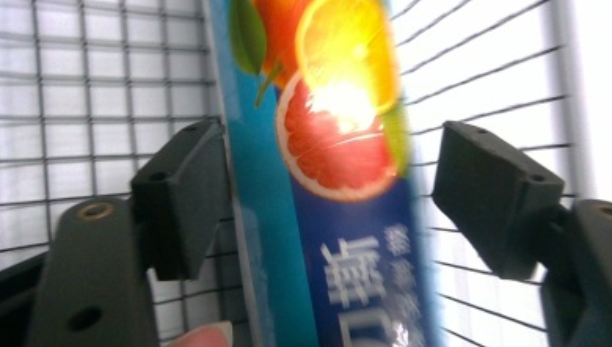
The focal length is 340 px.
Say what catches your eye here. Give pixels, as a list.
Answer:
- blue box [327, 223]

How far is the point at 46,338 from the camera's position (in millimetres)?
49

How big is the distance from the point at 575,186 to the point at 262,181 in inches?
8.68

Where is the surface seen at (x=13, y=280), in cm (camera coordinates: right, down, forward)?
(-5.9, 2.1, 6.9)

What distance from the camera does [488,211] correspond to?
8.5 cm

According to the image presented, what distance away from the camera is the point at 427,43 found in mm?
176

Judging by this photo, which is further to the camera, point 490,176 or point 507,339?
point 507,339

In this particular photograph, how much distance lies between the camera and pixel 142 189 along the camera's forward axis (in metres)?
0.075

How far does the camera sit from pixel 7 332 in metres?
0.063

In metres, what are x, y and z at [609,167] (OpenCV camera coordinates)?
(0.219, -0.004, 0.239)

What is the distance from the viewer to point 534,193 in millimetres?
73

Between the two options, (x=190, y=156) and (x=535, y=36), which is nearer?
(x=190, y=156)

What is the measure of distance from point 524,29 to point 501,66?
3.8 centimetres

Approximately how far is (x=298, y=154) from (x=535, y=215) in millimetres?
69

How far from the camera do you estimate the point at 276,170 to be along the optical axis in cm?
11.5

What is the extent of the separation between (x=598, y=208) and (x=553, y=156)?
17.4 centimetres

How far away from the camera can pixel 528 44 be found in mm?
211
